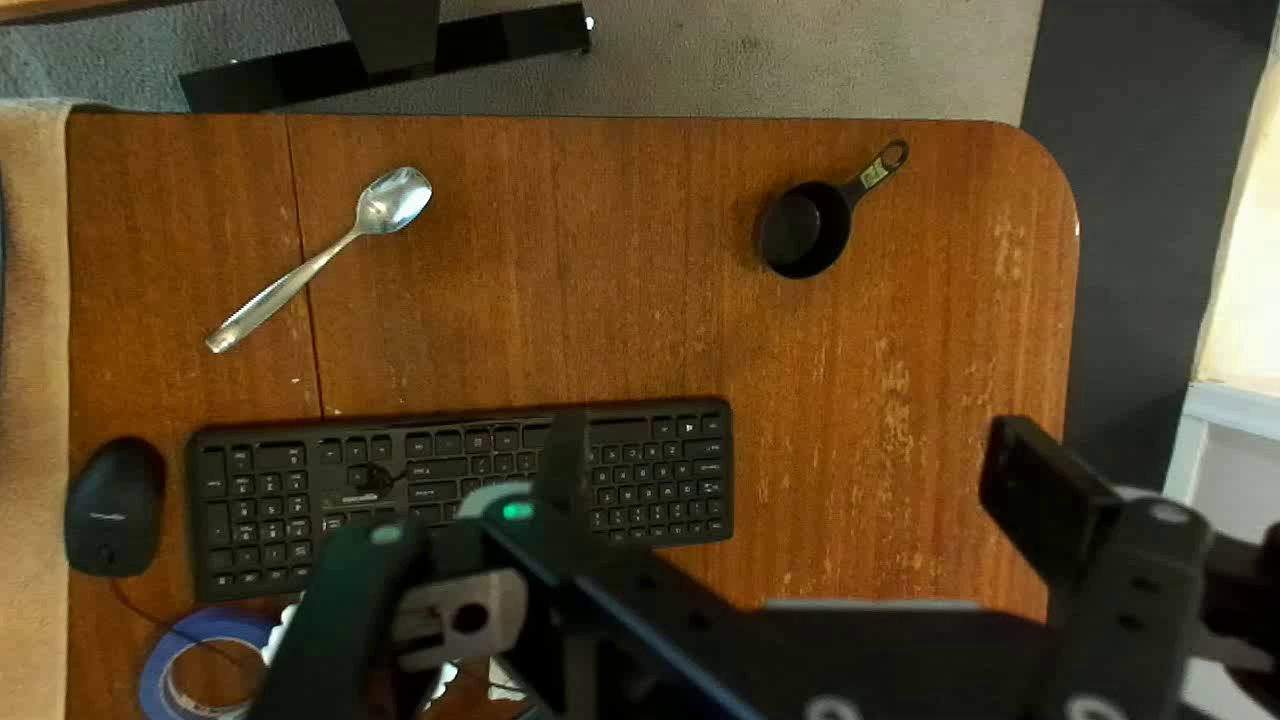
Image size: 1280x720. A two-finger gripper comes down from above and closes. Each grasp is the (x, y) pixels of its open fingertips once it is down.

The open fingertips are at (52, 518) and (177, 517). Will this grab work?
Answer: Yes

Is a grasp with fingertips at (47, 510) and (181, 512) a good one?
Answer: Yes

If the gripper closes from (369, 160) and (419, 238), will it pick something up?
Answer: Yes

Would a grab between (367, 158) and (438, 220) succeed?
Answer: Yes

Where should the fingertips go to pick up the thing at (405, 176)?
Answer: [[361, 174], [421, 230]]

